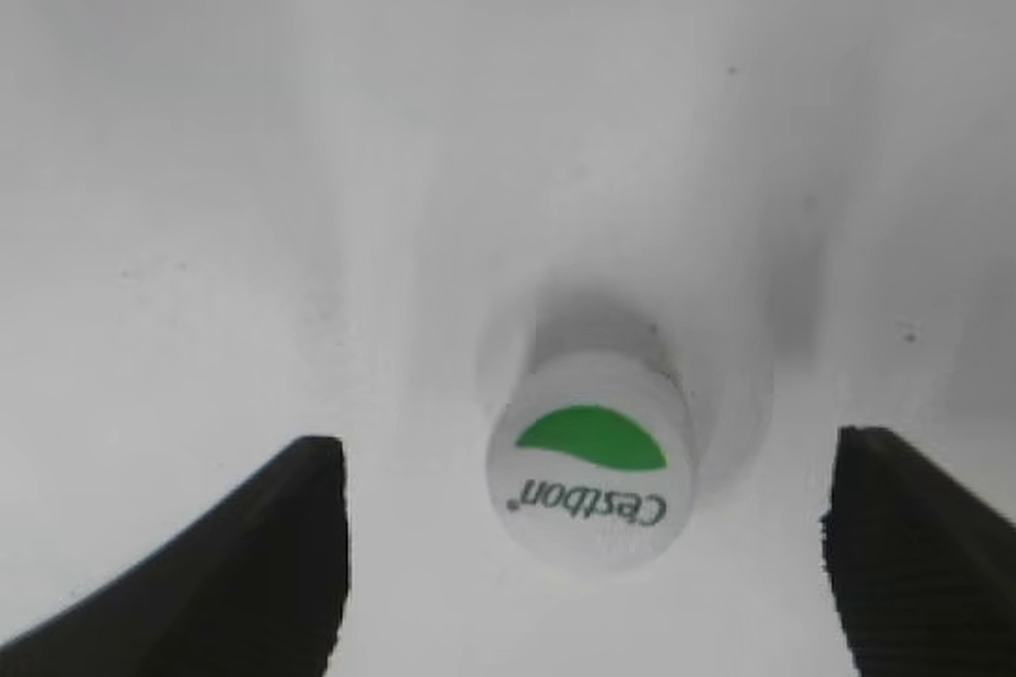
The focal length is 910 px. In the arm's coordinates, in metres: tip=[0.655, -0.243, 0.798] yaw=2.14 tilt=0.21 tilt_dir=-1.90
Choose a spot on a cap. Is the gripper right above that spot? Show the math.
Cap: at (594, 462)
Going straight down, the gripper lands at: (596, 478)
Offset right in the picture ~ -0.001 m
Offset up in the picture ~ 0.003 m
Picture right, in the arm's axes = (cos(yaw), sin(yaw)) = (cos(2.14), sin(2.14)) = (-0.539, 0.842)
Picture up, in the arm's axes = (-sin(yaw), cos(yaw)) = (-0.842, -0.539)
Move = offset right * picture right + offset up * picture up = -0.001 * (-0.539, 0.842) + 0.003 * (-0.842, -0.539) = (-0.002, -0.002) m
New position = tip + move = (0.655, -0.243) + (-0.002, -0.002) = (0.653, -0.245) m
Length of the move = sqrt((-0.002)**2 + (-0.002)**2) = 0.003 m
Lined up (within 0.02 m)? 0.003 < 0.02, so yes
